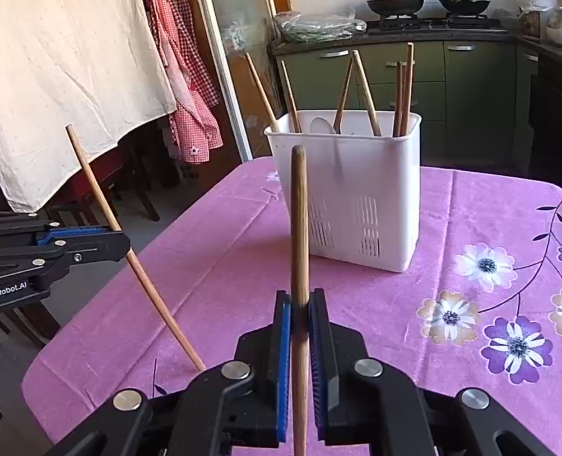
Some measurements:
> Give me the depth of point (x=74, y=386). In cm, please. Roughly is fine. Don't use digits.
Thirty-one centimetres
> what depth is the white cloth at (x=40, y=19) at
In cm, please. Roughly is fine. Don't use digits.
Seventy-two centimetres
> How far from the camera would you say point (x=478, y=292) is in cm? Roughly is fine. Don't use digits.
Thirty centimetres
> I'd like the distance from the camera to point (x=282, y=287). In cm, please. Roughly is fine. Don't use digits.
Thirty-eight centimetres
